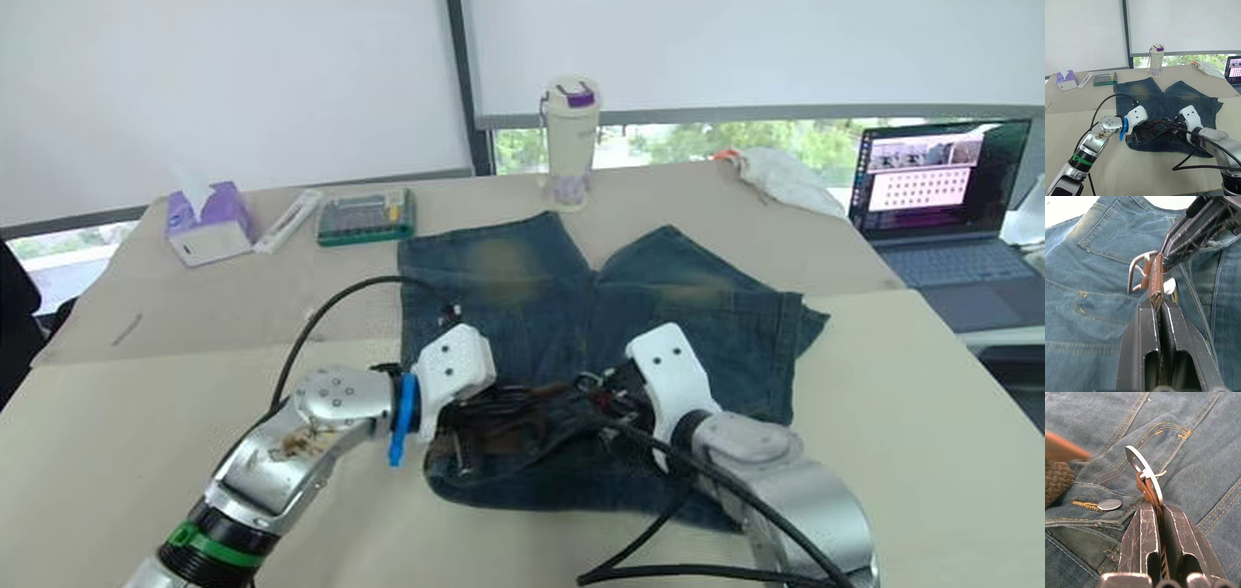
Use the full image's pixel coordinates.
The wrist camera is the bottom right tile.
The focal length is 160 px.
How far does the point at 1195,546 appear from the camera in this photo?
0.202 feet

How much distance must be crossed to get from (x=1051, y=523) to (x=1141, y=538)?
0.084m

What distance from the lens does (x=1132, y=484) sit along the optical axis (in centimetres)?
15.6

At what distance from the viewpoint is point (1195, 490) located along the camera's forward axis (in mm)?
152

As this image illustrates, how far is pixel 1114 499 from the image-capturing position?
121 millimetres

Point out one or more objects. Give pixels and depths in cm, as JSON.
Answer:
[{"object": "small silvery rectangular metal buckle", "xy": [1145, 472], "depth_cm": 9.9}]

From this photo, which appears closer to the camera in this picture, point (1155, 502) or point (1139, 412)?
point (1155, 502)

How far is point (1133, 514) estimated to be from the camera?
106mm

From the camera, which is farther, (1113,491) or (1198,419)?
(1198,419)

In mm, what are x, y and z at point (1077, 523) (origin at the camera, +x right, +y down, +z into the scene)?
(-44, 22, 107)

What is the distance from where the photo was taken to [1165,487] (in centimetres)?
15.5

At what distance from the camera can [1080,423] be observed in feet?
0.656

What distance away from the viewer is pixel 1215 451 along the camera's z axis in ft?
0.565

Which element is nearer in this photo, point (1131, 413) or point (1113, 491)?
point (1113, 491)

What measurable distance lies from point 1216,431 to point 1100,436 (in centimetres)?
13.7

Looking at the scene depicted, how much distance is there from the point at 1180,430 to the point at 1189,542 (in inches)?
5.99

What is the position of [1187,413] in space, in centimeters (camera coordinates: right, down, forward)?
(5.4, -9.4, 19.4)

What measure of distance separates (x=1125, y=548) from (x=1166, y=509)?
0.032m
